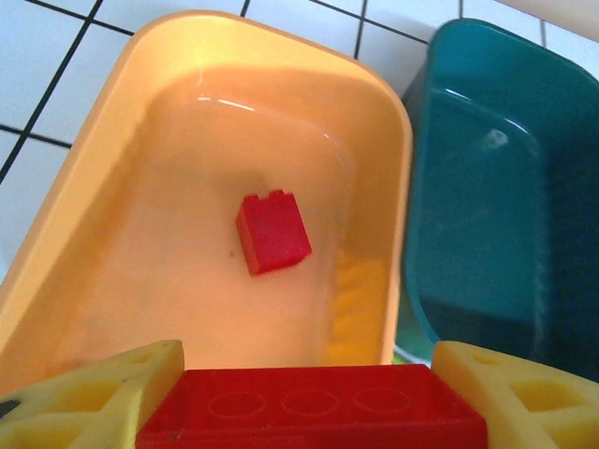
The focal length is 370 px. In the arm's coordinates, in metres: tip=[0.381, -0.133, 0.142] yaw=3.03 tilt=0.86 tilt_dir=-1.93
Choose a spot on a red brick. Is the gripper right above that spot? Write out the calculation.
Red brick: pixel (314, 412)
Spot straight below the gripper: (303, 361)
Offset right in the picture ~ -0.006 m, ignoring height (the point only appears right of the landing spot because of the viewpoint)
Offset up in the picture ~ -0.009 m
Picture right, in the arm's axes = (cos(yaw), sin(yaw)) = (cos(3.03), sin(3.03)) = (-0.994, 0.111)
Picture up, in the arm's axes = (-sin(yaw), cos(yaw)) = (-0.111, -0.994)
Move = offset right * picture right + offset up * picture up = -0.006 * (-0.994, 0.111) + (-0.009) * (-0.111, -0.994) = (0.007, 0.008) m
New position = tip + move = (0.381, -0.133) + (0.007, 0.008) = (0.388, -0.125) m
Distance to move = sqrt(0.007**2 + 0.008**2) = 0.011 m
Lined up (within 0.02 m)? 0.011 < 0.02, so yes
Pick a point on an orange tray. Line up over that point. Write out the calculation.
Orange tray: pixel (159, 187)
Spot straight below the gripper: (303, 361)
Offset right in the picture ~ -0.056 m
Offset up in the picture ~ 0.104 m
Picture right, in the arm's axes = (cos(yaw), sin(yaw)) = (cos(3.03), sin(3.03)) = (-0.994, 0.111)
Picture up, in the arm's axes = (-sin(yaw), cos(yaw)) = (-0.111, -0.994)
Move = offset right * picture right + offset up * picture up = -0.056 * (-0.994, 0.111) + 0.104 * (-0.111, -0.994) = (0.044, -0.110) m
New position = tip + move = (0.381, -0.133) + (0.044, -0.110) = (0.425, -0.243) m
Distance to move = sqrt(0.044**2 + (-0.110)**2) = 0.118 m
Lined up before moving (within 0.02 m)? 0.118 >= 0.02, so no
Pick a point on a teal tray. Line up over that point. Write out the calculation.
Teal tray: pixel (496, 187)
Spot straight below the gripper: (303, 361)
Offset right in the picture ~ 0.201 m
Offset up in the picture ~ 0.136 m
Picture right, in the arm's axes = (cos(yaw), sin(yaw)) = (cos(3.03), sin(3.03)) = (-0.994, 0.111)
Picture up, in the arm's axes = (-sin(yaw), cos(yaw)) = (-0.111, -0.994)
Move = offset right * picture right + offset up * picture up = 0.201 * (-0.994, 0.111) + 0.136 * (-0.111, -0.994) = (-0.215, -0.113) m
New position = tip + move = (0.381, -0.133) + (-0.215, -0.113) = (0.166, -0.246) m
Distance to move = sqrt((-0.215)**2 + (-0.113)**2) = 0.243 m
Lined up before moving (within 0.02 m)? 0.243 >= 0.02, so no
